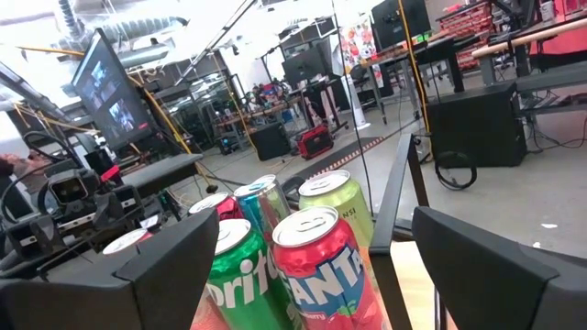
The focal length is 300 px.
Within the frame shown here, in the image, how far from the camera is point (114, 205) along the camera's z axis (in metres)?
0.52

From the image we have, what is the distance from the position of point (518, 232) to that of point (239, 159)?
3.96 metres

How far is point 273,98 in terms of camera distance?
4880 mm

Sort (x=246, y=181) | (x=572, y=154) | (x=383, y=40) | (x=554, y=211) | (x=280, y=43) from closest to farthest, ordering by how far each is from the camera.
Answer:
(x=554, y=211)
(x=572, y=154)
(x=383, y=40)
(x=246, y=181)
(x=280, y=43)

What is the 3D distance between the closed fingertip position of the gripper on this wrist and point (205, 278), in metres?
0.04

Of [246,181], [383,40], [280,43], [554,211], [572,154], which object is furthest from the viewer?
[280,43]

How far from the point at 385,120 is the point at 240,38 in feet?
9.15

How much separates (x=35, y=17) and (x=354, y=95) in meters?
4.04

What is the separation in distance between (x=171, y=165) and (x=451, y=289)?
3.958 ft

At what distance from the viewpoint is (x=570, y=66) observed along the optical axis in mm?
2002

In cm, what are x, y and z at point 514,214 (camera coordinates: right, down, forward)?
(119.5, 26.0, 158.5)

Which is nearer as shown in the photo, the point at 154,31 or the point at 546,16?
the point at 546,16

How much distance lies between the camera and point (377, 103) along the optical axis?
4117 mm

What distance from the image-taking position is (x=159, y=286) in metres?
0.07

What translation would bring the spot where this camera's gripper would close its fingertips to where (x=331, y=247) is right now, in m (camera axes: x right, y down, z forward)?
(0.017, 0.038, 0.099)

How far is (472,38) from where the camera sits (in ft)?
7.80

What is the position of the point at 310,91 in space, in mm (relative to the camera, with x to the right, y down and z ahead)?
(253, -1036, 4093)

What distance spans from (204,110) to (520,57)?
4.31 metres

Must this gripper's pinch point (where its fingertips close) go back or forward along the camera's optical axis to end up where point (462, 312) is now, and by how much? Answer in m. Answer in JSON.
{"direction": "back", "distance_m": 0.028}

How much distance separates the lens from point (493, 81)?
7.131 ft

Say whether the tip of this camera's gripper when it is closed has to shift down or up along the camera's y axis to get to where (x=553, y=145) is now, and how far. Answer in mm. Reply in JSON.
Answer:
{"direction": "up", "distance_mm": 172}

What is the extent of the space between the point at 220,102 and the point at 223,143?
721mm

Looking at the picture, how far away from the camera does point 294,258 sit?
0.21 metres

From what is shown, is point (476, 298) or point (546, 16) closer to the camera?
point (476, 298)

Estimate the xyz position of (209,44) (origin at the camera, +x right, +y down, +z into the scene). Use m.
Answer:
(-1.367, -2.027, 4.919)

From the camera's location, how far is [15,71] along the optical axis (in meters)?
3.68
